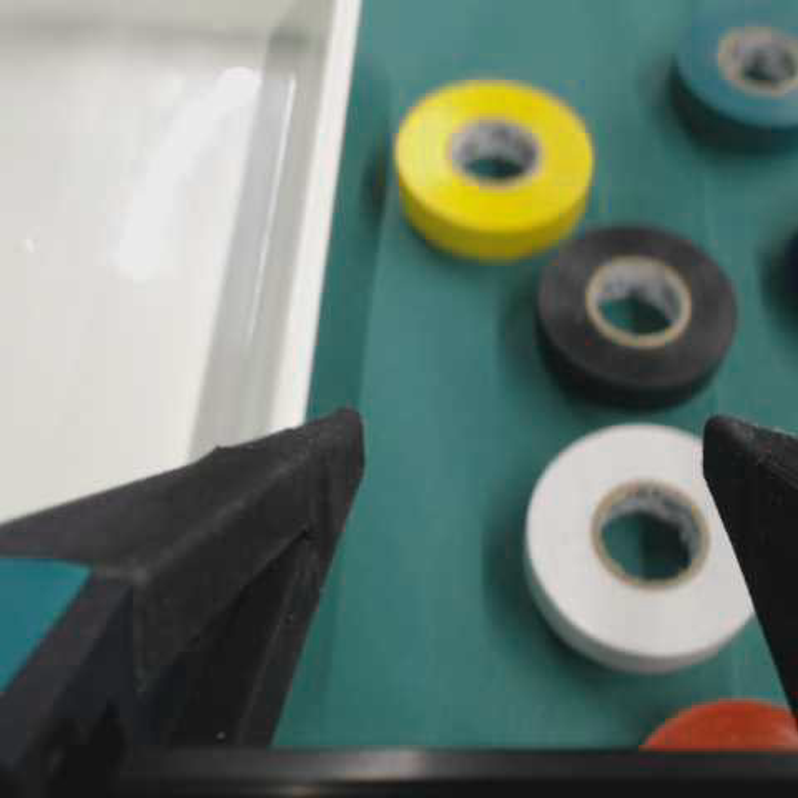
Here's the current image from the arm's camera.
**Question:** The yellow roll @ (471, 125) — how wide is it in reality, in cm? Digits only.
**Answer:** 7.3

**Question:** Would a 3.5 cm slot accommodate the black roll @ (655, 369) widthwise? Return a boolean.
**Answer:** False

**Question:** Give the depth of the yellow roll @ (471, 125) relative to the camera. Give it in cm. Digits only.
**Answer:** 40.8

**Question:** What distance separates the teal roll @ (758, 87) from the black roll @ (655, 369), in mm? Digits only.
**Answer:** 151

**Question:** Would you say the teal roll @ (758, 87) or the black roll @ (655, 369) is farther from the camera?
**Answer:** teal roll

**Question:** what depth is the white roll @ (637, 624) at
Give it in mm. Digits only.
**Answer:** 311

